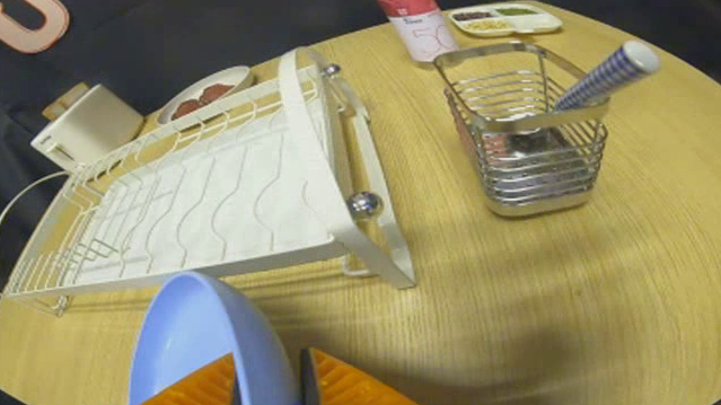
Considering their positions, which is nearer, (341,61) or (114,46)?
(341,61)

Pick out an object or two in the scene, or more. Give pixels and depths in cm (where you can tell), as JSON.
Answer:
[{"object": "white wire dish rack", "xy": [221, 199]}, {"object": "plastic bottle", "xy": [411, 8], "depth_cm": 34.7}, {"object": "pale blue plate", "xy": [199, 339]}, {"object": "small bowl", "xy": [205, 93], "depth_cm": 56.5}, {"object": "checked handle", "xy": [609, 77]}, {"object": "small flat tray", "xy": [504, 18], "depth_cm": 39.6}]

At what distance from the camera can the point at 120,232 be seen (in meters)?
0.396

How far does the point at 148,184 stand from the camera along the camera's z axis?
0.443 meters

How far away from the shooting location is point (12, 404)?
524 mm

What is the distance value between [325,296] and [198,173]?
259 mm

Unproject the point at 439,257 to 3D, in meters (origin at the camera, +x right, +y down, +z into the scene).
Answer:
(0.053, 0.040, 0.237)

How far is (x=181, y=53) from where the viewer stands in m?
0.685

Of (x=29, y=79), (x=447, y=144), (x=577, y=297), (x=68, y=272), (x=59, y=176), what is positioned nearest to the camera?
(x=577, y=297)

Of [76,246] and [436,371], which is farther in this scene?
[76,246]

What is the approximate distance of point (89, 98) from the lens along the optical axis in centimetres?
51.6

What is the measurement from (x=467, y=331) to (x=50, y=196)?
1.153m

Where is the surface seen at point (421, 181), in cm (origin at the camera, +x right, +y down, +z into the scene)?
(4.8, -1.9, 28.6)

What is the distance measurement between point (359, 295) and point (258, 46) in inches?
26.61

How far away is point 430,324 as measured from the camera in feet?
0.682

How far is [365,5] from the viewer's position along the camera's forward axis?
64.1 centimetres

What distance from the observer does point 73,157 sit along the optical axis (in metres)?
0.502

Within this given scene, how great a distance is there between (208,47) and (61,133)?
1.239 feet
